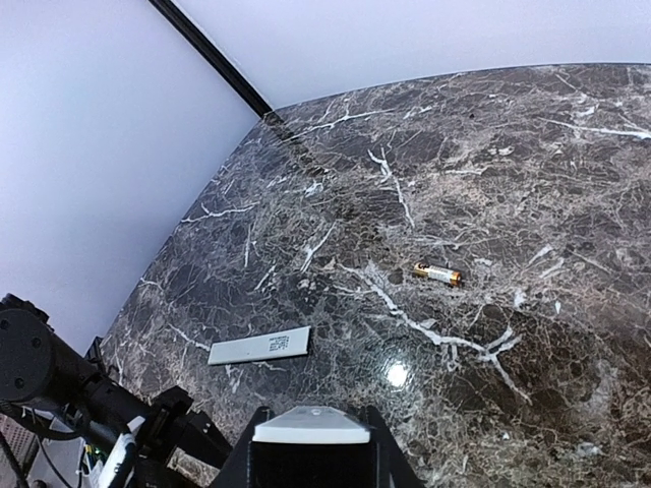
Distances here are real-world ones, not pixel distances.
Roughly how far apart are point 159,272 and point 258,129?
0.405 m

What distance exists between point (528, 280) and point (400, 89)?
393 millimetres

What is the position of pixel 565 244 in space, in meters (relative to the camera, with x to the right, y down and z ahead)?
(0.193, -0.001, 0.223)

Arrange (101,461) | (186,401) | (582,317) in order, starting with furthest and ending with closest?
(101,461) > (186,401) > (582,317)

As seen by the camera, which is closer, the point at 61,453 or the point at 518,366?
the point at 518,366

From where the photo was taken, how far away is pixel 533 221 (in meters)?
0.251

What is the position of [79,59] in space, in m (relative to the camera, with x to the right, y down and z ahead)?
(-0.531, -0.418, 0.583)

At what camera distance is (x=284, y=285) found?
39.8cm

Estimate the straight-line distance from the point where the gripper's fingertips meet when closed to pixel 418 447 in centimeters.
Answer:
16.0

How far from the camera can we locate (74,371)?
0.201 meters

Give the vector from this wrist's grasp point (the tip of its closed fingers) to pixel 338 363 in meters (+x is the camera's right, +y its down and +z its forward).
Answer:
(0.019, 0.051, 0.199)

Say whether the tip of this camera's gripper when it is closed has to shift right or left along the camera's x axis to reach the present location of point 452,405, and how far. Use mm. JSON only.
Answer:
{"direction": "right", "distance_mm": 94}

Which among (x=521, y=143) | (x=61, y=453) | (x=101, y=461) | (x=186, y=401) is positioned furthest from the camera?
(x=61, y=453)

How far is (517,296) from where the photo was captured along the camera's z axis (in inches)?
8.96

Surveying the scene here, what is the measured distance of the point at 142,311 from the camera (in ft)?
1.991

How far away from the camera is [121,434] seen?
18.8 cm

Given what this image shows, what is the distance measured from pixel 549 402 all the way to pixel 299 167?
18.64 inches

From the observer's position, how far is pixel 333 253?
0.381 meters

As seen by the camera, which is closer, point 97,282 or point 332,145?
point 332,145

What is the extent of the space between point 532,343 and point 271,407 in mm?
233

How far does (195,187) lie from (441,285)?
68.3cm

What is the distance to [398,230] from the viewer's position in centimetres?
34.2

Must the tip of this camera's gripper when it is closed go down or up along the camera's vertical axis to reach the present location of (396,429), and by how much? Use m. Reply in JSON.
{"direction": "down", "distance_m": 0.082}

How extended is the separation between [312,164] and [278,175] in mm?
75

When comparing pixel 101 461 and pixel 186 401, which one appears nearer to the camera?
pixel 186 401

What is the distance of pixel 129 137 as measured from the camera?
0.696 m

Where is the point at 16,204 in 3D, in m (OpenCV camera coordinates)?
(-0.639, -0.086, 0.552)
